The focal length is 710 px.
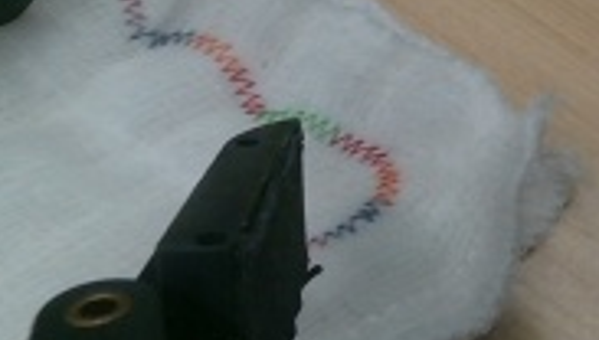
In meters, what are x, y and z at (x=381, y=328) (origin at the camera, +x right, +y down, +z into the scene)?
(0.014, 0.026, 0.118)

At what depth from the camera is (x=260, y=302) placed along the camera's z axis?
0.07 meters

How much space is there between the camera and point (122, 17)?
5.81 inches

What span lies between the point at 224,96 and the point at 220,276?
7.9 cm

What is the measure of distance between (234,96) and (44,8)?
42mm

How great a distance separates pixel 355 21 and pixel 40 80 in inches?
2.50

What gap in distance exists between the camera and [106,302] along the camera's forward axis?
0.07 meters

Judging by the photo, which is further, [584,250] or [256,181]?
[584,250]

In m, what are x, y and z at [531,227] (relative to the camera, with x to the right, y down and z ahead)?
(0.045, 0.011, 0.135)

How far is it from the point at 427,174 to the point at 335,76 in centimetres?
2.8

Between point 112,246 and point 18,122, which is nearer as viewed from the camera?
point 112,246

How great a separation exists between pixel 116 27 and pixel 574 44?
0.322 feet

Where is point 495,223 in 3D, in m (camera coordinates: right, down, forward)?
(0.036, 0.010, 0.127)

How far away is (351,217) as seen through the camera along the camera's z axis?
129mm

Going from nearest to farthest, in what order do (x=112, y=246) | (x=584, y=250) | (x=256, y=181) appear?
(x=256, y=181) → (x=112, y=246) → (x=584, y=250)

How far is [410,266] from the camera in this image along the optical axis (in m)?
0.12

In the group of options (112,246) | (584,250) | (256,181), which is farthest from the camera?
(584,250)

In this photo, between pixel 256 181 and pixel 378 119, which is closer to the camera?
pixel 256 181

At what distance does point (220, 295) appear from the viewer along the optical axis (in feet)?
0.22

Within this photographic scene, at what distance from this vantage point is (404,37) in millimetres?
150

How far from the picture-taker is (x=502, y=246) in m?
0.13

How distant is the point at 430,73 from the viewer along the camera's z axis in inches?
5.60
